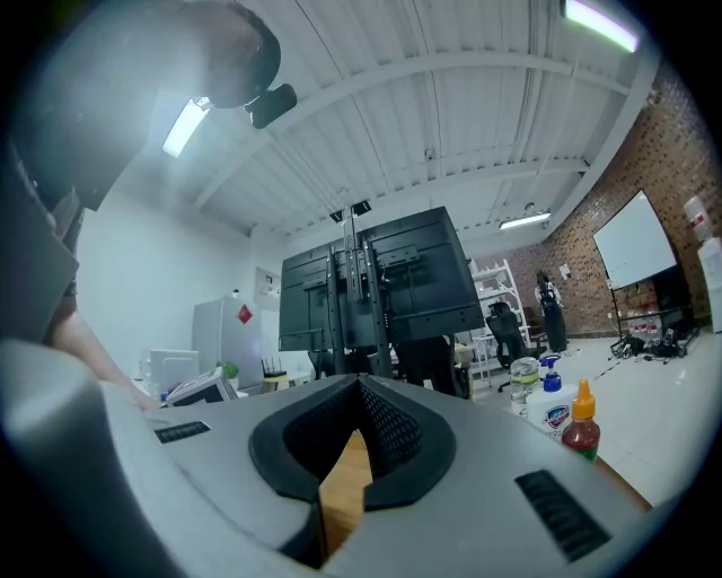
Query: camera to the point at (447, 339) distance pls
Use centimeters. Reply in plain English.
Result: The distance between the lens and the point at (447, 339) is 130.2cm.
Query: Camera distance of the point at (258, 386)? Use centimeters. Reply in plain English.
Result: In camera coordinates, the point at (258, 386) has a depth of 150.2cm.
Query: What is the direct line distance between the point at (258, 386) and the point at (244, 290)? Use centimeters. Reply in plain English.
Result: The real-world distance between the point at (258, 386) and the point at (244, 290) is approximately 134.1cm.
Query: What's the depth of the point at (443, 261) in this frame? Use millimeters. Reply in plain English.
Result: From the lens, the point at (443, 261) is about 828mm away.
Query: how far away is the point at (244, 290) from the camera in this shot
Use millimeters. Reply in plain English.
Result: The depth of the point at (244, 290) is 2156mm.
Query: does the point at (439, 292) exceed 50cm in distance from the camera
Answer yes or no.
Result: Yes
